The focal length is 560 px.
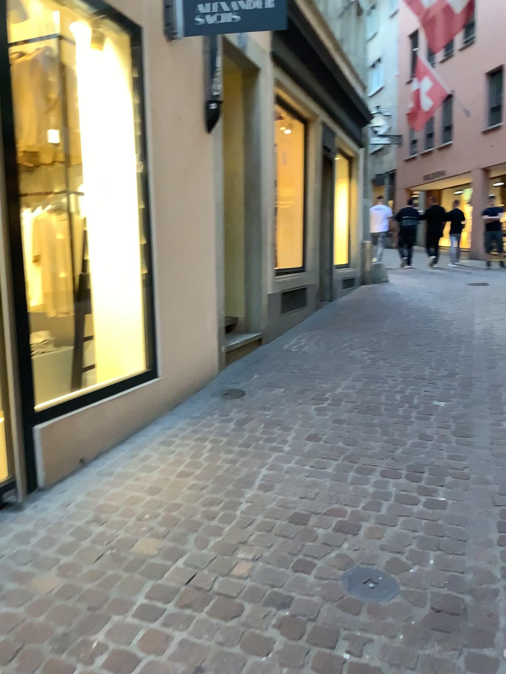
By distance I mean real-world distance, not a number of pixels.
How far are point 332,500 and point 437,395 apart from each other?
179cm

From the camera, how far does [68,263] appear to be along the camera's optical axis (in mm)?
4266

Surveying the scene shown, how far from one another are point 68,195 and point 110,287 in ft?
3.66

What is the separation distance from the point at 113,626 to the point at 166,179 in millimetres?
2963

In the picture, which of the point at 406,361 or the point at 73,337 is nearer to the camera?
the point at 73,337

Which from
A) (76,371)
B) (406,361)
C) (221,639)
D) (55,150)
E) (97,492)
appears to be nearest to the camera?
(221,639)

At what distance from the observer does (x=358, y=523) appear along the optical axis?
2350 millimetres

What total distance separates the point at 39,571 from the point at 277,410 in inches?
82.2

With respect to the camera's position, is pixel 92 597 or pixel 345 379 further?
pixel 345 379

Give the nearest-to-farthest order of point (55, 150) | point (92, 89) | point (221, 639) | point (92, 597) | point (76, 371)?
1. point (221, 639)
2. point (92, 597)
3. point (92, 89)
4. point (76, 371)
5. point (55, 150)

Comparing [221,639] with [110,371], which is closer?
[221,639]

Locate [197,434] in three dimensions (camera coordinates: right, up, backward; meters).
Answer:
(-0.33, -0.65, -3.46)

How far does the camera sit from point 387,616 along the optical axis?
5.92ft

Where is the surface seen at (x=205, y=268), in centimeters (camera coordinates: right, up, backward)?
(-37, 49, -453)

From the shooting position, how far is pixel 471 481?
270 cm

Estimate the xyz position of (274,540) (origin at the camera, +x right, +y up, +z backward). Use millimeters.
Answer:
(89, -843, -2250)

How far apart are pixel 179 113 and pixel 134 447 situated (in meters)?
2.39

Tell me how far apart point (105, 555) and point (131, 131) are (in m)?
2.53

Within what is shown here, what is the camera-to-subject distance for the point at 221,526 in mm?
2359

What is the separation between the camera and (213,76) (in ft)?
14.3

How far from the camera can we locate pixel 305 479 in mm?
2783

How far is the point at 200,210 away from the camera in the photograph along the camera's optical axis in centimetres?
434

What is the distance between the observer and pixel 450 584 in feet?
6.41
